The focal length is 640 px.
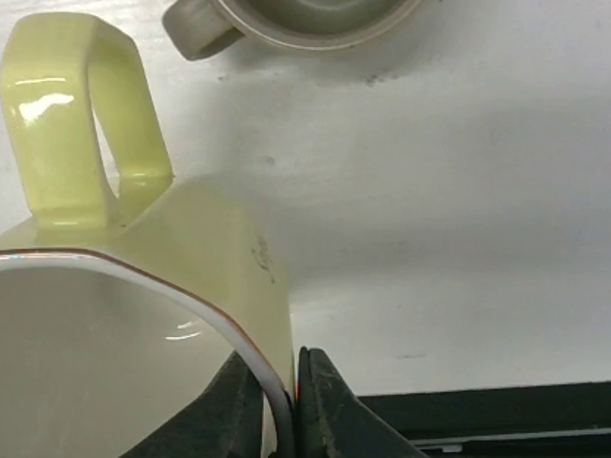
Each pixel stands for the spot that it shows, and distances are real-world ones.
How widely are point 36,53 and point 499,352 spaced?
0.19 metres

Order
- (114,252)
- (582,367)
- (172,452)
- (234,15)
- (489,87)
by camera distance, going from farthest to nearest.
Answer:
(582,367) → (489,87) → (234,15) → (114,252) → (172,452)

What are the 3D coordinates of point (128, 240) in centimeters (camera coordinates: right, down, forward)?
(-3.2, 0.2, 11.7)

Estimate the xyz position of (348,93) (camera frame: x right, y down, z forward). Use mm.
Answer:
(14, -45, 220)

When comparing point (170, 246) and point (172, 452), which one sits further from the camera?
point (170, 246)

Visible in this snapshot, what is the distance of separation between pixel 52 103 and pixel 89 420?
0.09m

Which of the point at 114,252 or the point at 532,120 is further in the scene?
the point at 532,120

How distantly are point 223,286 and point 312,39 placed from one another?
0.260ft

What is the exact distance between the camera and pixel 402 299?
0.774 feet

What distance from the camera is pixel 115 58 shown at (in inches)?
5.54

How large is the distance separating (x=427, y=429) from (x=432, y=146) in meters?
0.11

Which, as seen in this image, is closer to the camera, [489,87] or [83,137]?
[83,137]

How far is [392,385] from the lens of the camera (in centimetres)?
24.4

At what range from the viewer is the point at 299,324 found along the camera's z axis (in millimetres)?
241

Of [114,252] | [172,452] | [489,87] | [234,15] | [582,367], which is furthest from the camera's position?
[582,367]

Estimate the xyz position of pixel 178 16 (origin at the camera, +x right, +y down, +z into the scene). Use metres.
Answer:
(-0.034, -0.057, 0.177)

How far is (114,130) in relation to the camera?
162 mm

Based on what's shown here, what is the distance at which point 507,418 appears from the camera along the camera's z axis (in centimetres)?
24.6

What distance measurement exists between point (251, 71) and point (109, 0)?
0.05 metres

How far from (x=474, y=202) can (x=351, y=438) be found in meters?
0.15

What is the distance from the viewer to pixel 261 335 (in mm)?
116

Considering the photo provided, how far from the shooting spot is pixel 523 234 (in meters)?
0.23

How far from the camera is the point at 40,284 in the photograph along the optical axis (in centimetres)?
14.5
